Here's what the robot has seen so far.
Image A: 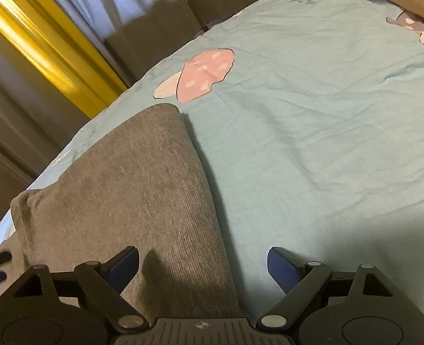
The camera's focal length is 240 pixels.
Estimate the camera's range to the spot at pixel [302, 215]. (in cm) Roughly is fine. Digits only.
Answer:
15
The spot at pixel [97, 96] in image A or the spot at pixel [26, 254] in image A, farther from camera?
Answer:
spot at pixel [97, 96] in image A
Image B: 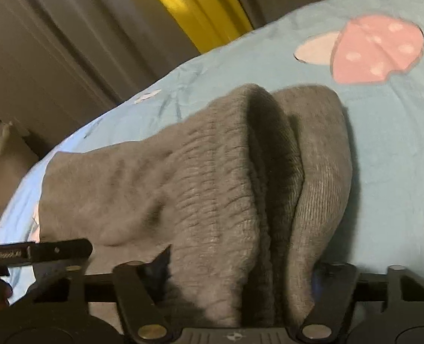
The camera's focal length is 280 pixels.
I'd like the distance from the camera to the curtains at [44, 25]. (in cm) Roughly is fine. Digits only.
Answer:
100
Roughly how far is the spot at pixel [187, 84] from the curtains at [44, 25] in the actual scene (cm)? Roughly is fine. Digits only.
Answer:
111
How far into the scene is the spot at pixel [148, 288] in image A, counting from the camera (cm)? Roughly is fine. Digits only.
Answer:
15
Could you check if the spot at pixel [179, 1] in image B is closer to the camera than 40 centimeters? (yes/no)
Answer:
no
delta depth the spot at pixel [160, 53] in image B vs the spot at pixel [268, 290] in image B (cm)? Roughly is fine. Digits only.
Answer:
103
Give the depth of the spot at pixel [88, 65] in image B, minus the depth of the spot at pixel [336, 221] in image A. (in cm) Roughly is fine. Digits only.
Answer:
101
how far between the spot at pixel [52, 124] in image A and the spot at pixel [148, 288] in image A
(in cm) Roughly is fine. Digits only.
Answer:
123
